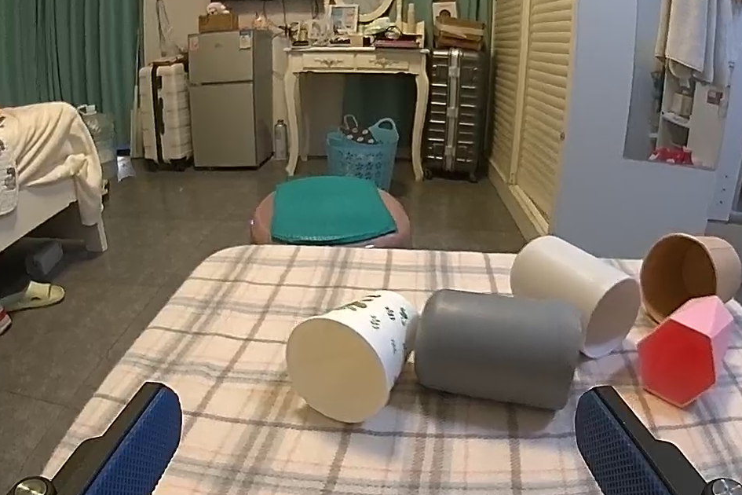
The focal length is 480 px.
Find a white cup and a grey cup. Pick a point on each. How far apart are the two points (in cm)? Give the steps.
White cup: pixel (344, 357), depth ≈ 28.0 cm
Grey cup: pixel (479, 346), depth ≈ 28.7 cm
Difference across the image ≈ 8.2 cm
Depth difference = 28.7 − 28.0 = 0.7 cm
Distance = √(difference across the image² + depth difference²) = √(8.2² + 0.7²) = 8.2 cm
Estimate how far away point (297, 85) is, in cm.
256.7
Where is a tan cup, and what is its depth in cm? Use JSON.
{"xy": [684, 268], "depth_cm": 42.7}
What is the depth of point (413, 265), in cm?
50.2
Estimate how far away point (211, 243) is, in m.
1.774
